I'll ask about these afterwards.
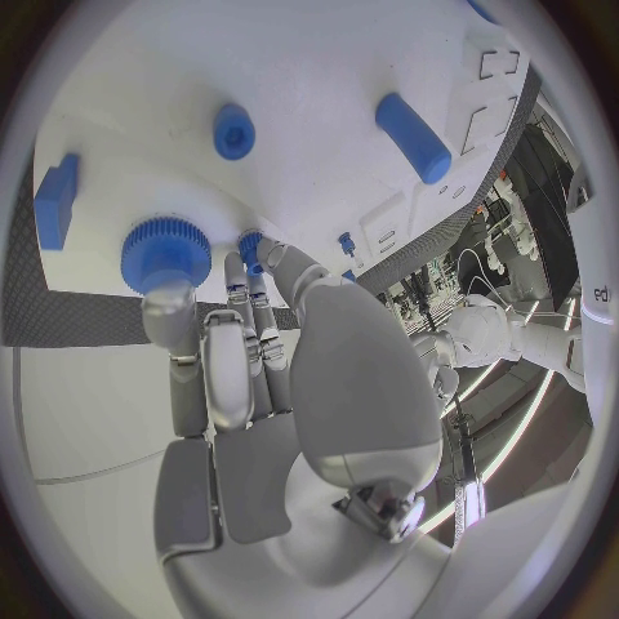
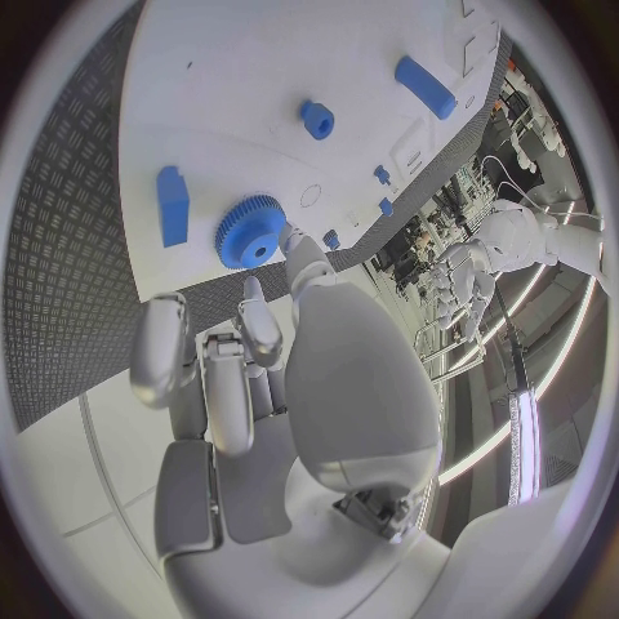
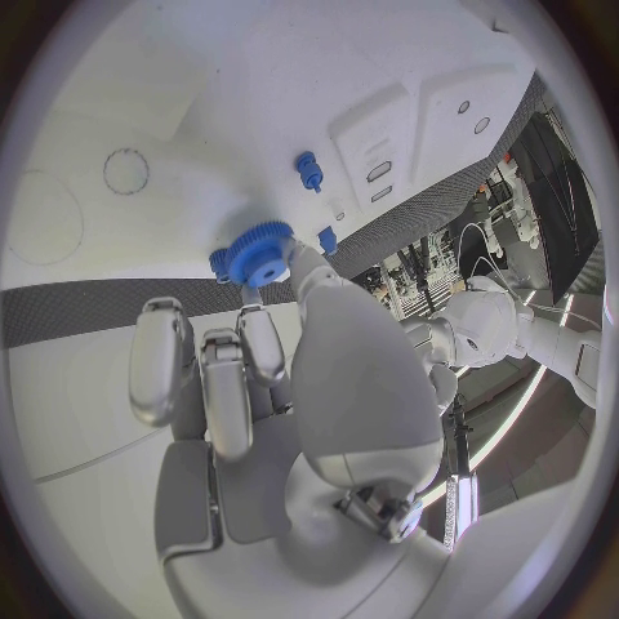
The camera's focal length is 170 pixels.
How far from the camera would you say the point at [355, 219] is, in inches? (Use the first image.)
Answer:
I'd estimate 6.2 inches.
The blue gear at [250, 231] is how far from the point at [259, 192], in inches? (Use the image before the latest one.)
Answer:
Somewhere around 0.9 inches.
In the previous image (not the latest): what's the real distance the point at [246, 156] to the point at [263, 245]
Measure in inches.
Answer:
~2.1 inches
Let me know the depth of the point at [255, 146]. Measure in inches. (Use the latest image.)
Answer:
Close to 3.0 inches.
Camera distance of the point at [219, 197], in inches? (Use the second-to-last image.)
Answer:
3.6 inches or so.
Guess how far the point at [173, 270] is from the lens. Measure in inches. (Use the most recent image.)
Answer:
Estimated at 5.1 inches.
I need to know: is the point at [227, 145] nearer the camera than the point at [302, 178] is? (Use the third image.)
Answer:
yep
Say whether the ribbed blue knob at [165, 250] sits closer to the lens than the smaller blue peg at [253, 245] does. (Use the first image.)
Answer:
yep
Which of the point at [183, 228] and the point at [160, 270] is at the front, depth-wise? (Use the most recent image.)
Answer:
The closer one is the point at [183, 228].
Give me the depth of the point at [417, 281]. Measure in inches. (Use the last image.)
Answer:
The point at [417, 281] sits about 24.4 inches away.
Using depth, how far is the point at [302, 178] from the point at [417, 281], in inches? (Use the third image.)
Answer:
It comes to 27.5 inches.
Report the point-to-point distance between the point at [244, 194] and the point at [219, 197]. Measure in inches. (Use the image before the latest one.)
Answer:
Just about 0.7 inches.
